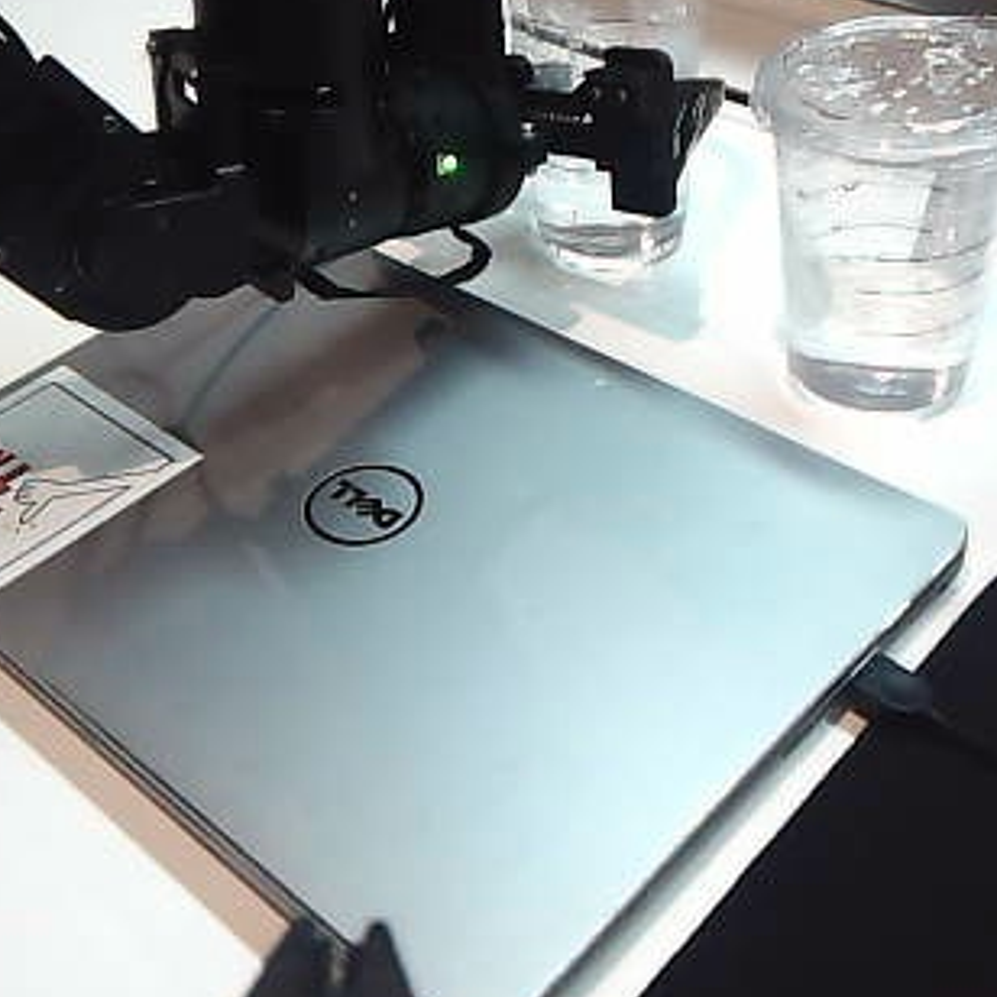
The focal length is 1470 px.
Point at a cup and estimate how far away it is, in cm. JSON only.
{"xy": [895, 111], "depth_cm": 47.0}
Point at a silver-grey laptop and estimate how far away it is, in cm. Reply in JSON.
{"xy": [477, 603], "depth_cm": 45.6}
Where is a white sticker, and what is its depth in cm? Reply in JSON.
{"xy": [53, 458], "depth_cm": 53.1}
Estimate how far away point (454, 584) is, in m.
0.464
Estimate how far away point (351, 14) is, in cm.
45.3
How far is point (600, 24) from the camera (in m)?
0.561
